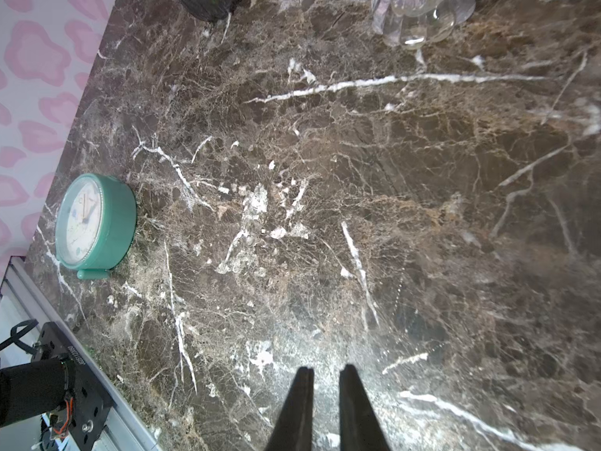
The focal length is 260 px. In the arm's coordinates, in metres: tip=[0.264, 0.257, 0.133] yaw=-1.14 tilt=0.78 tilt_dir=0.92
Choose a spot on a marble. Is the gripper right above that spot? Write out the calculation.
Marble: pixel (429, 217)
Spot straight below the gripper: (388, 334)
Offset right in the picture ≈ 0.036 m
Offset up in the picture ≈ 0.085 m
Picture right, in the arm's axes = (cos(yaw), sin(yaw)) = (cos(-1.14), sin(-1.14)) = (0.418, -0.909)
Picture up, in the arm's axes = (-sin(yaw), cos(yaw)) = (0.909, 0.418)
Move = offset right × picture right + offset up × picture up = 0.036 × (0.418, -0.909) + 0.085 × (0.909, 0.418) = (0.092, 0.003) m
New position = tip + move = (0.264, 0.257) + (0.092, 0.003) = (0.356, 0.260) m
Length of the move = √(0.092² + 0.003²) = 0.092 m
Lined up (within 0.02 m)? 0.092 ≥ 0.02, so no
